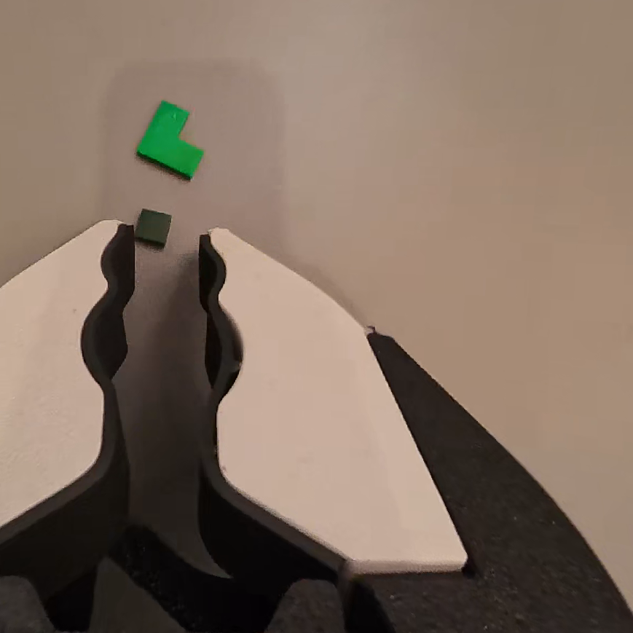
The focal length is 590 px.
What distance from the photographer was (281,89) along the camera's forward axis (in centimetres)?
15.9

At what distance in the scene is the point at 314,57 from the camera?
0.16m

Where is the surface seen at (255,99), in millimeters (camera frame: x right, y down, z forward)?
(-18, -59, 157)

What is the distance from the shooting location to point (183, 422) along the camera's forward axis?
0.472 feet

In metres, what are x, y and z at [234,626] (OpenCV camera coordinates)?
(-0.021, 0.073, 0.143)

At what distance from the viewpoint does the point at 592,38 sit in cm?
18.6

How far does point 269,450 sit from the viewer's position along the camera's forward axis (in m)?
0.08

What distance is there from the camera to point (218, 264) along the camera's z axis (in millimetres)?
110

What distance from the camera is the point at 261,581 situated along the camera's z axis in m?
0.07

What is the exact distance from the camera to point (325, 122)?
0.531 ft

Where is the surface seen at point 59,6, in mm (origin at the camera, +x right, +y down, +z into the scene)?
(-70, -85, 143)

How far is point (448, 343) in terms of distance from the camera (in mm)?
165
